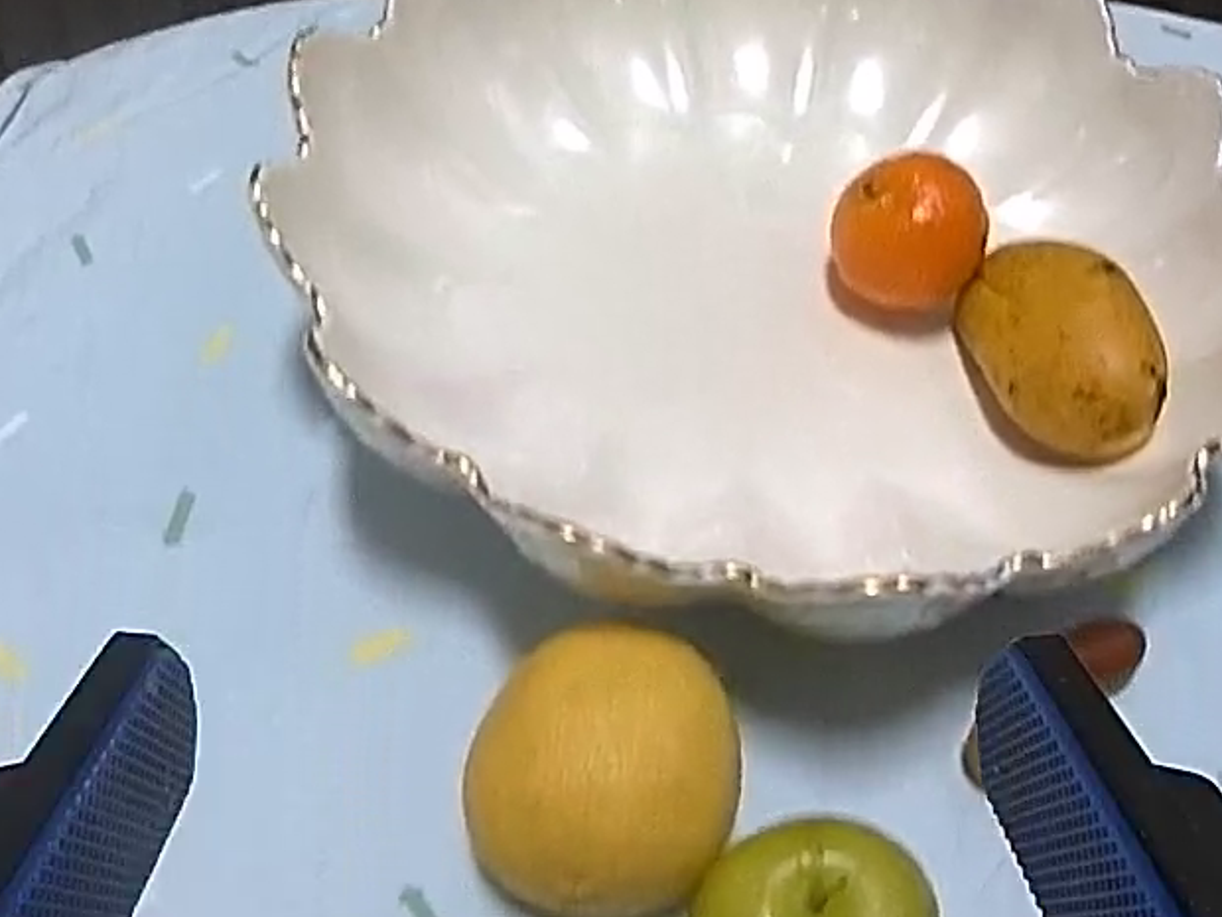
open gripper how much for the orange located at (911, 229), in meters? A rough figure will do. Something like 0.05 meters.
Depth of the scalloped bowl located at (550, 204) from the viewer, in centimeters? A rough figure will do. 38 centimeters, roughly.
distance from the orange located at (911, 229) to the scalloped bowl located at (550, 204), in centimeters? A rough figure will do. About 11 centimeters apart.
